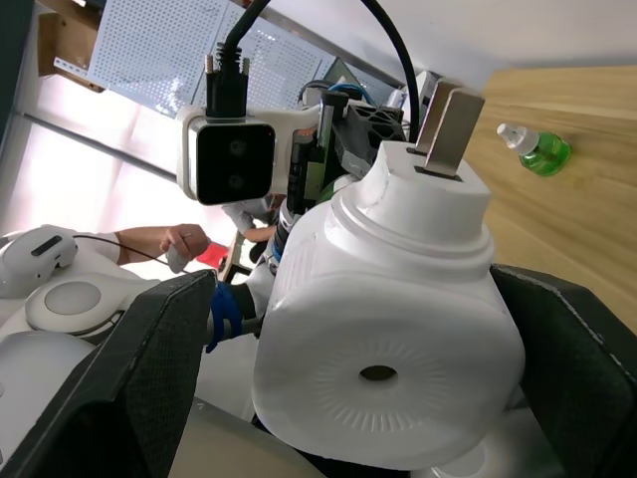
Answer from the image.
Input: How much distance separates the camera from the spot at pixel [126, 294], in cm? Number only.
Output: 33.8
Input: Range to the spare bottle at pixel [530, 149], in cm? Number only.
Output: 42.2
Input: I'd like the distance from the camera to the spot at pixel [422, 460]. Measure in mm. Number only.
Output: 98
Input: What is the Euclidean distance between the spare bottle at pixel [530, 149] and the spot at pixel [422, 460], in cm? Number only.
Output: 41.2
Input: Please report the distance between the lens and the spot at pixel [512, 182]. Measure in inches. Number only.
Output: 19.2
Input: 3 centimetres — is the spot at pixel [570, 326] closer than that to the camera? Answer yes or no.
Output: no
